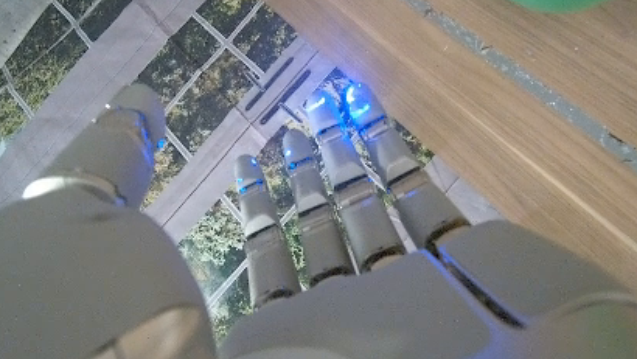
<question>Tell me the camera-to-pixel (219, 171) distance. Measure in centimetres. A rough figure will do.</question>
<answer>around 62 cm</answer>
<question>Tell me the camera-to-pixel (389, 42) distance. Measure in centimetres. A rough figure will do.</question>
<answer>around 41 cm</answer>
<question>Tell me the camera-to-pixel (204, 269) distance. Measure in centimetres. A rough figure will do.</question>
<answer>around 57 cm</answer>
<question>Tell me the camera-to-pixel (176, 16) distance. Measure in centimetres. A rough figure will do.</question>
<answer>around 75 cm</answer>
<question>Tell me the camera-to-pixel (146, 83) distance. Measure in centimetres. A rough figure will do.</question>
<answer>around 72 cm</answer>
